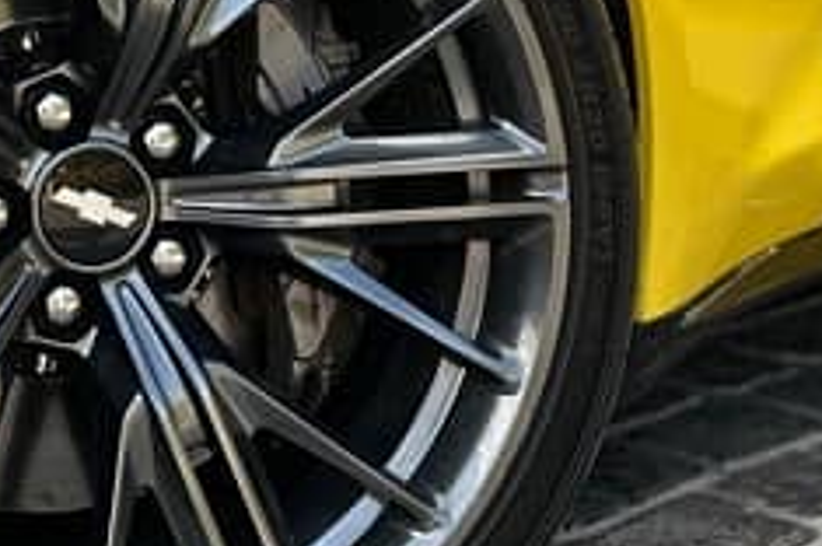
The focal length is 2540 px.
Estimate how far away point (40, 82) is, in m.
1.426
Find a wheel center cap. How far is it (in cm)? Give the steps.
Position in the image: (96, 208)
Endpoints: (85, 271), (103, 145)
Size in pixels = √((103 - 85)² + (271 - 145)²) = 127 px
Actual size ≈ 7.1 cm
Depth = focal length · actual size / size in pixels = 2540 · 7.1 / 127 = 142.0 cm
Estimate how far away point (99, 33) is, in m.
1.423
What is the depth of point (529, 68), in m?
1.483
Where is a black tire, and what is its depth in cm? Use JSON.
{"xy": [484, 540], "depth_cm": 147.1}
